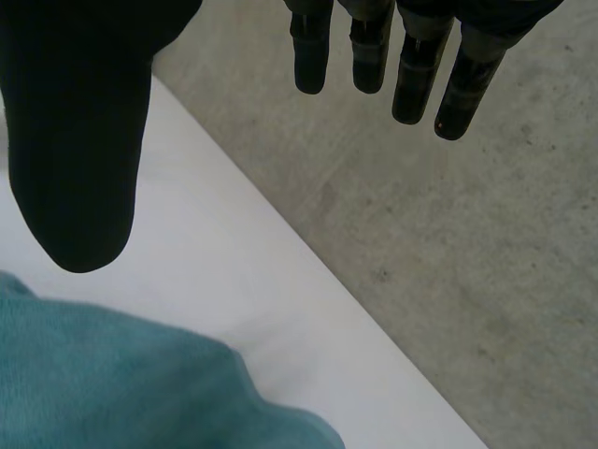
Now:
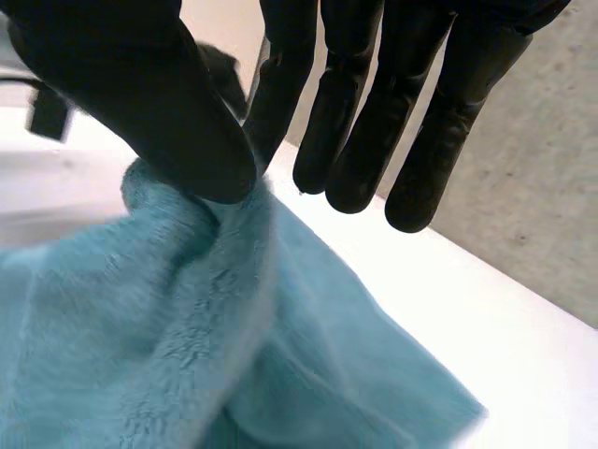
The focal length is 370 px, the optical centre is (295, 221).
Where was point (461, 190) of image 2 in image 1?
[341, 211]
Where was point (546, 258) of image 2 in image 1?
[399, 298]
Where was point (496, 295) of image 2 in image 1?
[343, 326]
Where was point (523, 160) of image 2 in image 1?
[403, 198]
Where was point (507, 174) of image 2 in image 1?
[387, 208]
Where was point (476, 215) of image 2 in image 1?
[349, 240]
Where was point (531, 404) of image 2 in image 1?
out of view
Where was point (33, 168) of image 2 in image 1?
out of view
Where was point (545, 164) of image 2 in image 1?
[420, 207]
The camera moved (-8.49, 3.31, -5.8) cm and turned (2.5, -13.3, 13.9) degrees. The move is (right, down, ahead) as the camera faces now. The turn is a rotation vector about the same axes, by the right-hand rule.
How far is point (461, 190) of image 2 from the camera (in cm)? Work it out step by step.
Match in image 1: (341, 211)
Lens distortion: small
Without the rotation = (341, 211) rotated by (-2.5, 13.3, -13.9) degrees = (429, 205)
Shift in x = 429 - 461 = -32 px
Pixels from centre = 429 - 295 = 134 px
Depth = (focal length * move right - pixels from centre * move ahead) / shift = (370 * (-8.49) - 134 * (-5.8)) / (-32) = (-3141.3 - (-777.2)) / (-32) = -2364.1 / (-32) = 73.9 cm
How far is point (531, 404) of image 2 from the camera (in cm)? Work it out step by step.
Match in image 1: out of view, so can't triangulate
Estimated depth ≈ 43.6 cm
